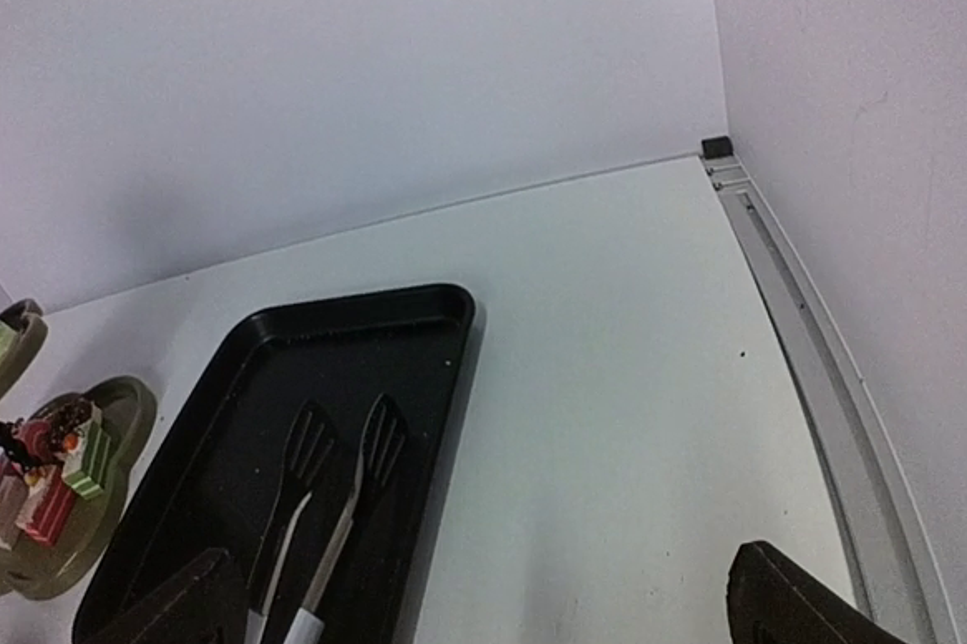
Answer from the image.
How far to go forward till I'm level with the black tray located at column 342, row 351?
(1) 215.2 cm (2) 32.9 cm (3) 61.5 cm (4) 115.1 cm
2
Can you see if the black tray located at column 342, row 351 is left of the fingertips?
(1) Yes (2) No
1
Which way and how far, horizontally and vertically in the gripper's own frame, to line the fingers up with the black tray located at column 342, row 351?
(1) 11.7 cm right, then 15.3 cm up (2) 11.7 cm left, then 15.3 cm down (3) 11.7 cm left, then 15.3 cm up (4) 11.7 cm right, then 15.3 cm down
2
